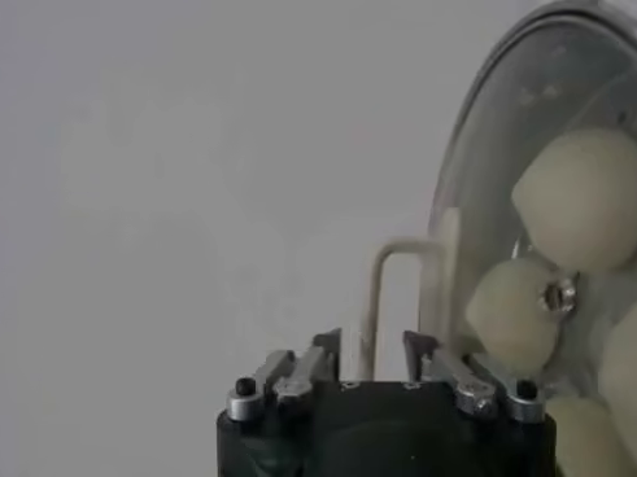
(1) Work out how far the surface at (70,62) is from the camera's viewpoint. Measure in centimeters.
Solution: 54.3 cm
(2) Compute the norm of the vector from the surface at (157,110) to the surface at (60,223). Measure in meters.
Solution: 0.179 m
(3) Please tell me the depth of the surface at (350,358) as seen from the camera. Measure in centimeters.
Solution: 49.5 cm
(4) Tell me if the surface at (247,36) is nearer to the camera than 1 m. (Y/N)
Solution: Y
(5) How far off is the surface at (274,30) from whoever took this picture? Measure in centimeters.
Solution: 52.5 cm
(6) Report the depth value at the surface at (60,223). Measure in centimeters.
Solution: 53.4 cm
